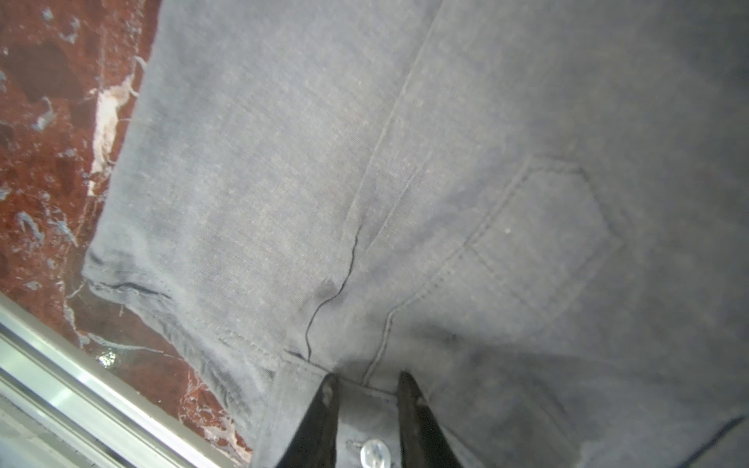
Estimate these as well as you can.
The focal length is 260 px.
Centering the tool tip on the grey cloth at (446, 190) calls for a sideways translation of 1.1 inches to the right.
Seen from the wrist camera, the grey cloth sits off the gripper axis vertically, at 2.4 inches up.
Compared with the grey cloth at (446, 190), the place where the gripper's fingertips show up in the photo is lower.
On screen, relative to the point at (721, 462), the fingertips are higher.
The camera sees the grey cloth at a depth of 3.3 inches.
